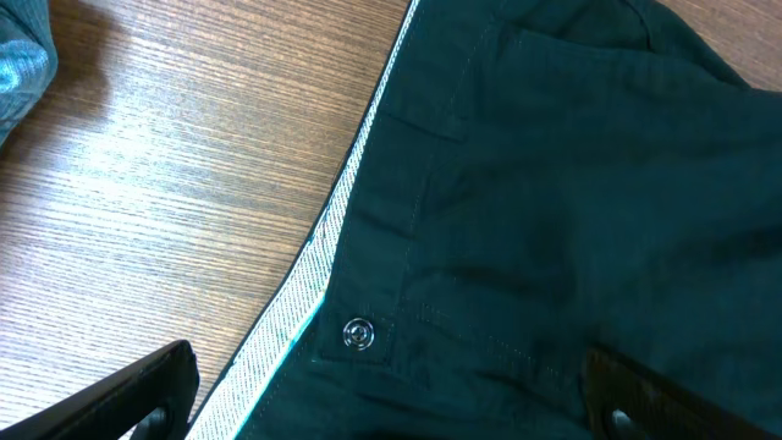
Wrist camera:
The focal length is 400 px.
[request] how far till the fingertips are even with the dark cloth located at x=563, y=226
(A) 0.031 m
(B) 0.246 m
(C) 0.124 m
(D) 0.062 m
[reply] C
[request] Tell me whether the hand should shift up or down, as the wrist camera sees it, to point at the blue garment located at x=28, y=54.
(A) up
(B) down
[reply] A
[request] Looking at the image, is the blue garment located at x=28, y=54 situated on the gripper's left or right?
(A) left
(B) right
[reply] A
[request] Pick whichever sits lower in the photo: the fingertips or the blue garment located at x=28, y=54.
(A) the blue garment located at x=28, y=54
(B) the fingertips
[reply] B
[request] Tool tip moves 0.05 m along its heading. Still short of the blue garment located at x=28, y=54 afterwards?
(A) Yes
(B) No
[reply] A
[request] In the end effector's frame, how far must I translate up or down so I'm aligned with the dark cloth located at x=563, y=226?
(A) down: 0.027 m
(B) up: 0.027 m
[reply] A
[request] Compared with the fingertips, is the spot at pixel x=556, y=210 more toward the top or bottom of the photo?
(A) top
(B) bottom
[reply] A
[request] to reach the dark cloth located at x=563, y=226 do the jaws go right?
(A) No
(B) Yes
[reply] B
